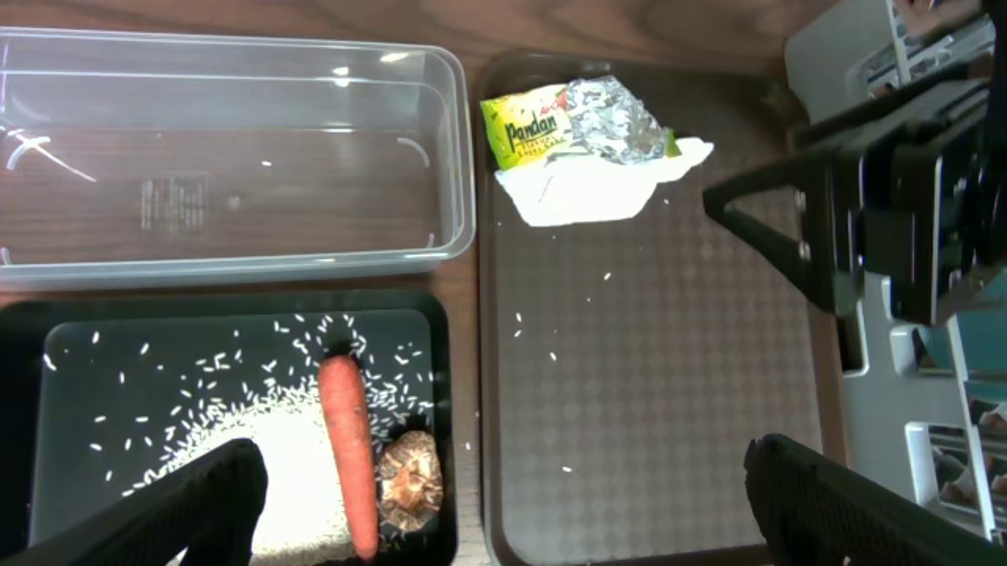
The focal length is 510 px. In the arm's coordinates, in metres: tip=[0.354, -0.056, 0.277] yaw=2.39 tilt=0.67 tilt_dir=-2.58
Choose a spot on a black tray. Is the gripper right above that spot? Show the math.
Black tray: at (54, 469)
Going straight down, the gripper lands at: (423, 402)
Gap right in the picture ≈ -0.226 m
Gap up in the picture ≈ -0.044 m
Picture right, in the arm's axes = (cos(yaw), sin(yaw)) = (cos(2.39), sin(2.39)) = (-0.731, 0.683)
Picture up, in the arm's axes = (-sin(yaw), cos(yaw)) = (-0.683, -0.731)
Move = gap right × picture right + gap up × picture up = -0.226 × (-0.731, 0.683) + (-0.044) × (-0.683, -0.731) = (0.195, -0.122) m
Target = tip + move = (0.354, -0.056) + (0.195, -0.122) = (0.549, -0.178) m
Length of the move = √(0.195² + (-0.122)²) = 0.230 m
Lined up (within 0.02 m)? 0.230 ≥ 0.02, so no
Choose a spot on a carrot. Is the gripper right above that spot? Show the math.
Carrot: at (340, 384)
Going straight down, the gripper lands at: (423, 402)
Gap right in the picture ≈ -0.055 m
Gap up in the picture ≈ 0.012 m
Picture right, in the arm's axes = (cos(yaw), sin(yaw)) = (cos(2.39), sin(2.39)) = (-0.731, 0.683)
Picture up, in the arm's axes = (-sin(yaw), cos(yaw)) = (-0.683, -0.731)
Move = gap right × picture right + gap up × picture up = -0.055 × (-0.731, 0.683) + 0.012 × (-0.683, -0.731) = (0.032, -0.046) m
Target = tip + move = (0.354, -0.056) + (0.032, -0.046) = (0.386, -0.102) m
Length of the move = √(0.032² + (-0.046)²) = 0.056 m
Lined up (within 0.02 m)? 0.056 ≥ 0.02, so no
